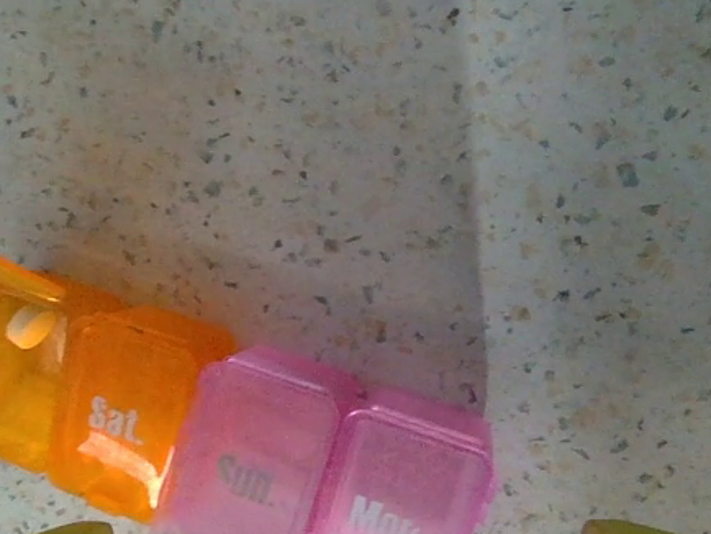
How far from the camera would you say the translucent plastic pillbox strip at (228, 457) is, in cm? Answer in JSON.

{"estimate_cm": 11.5}

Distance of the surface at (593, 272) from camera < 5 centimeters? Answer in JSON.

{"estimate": false}

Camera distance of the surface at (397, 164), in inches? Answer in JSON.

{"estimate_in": 5.2}

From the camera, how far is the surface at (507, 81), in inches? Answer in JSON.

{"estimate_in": 4.9}

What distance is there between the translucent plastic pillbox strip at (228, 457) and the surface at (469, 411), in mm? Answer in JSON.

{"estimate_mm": 50}

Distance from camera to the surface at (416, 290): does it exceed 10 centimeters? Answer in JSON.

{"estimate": true}

